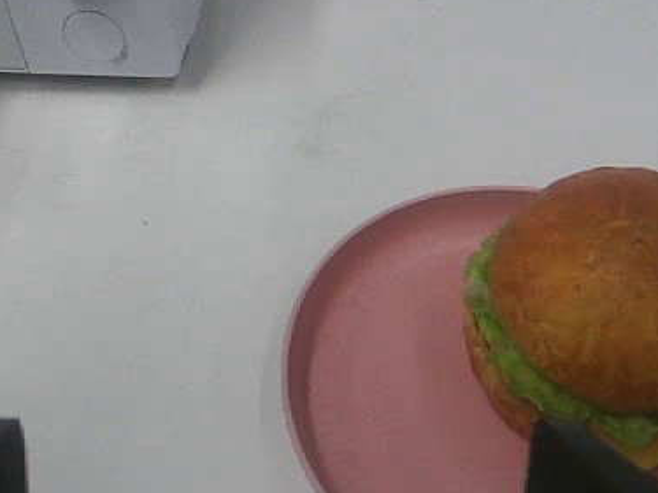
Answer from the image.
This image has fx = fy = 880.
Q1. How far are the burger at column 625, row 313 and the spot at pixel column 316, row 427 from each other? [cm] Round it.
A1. 14

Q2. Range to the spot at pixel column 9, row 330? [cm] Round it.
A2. 42

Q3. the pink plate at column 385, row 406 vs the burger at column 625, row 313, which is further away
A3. pink plate

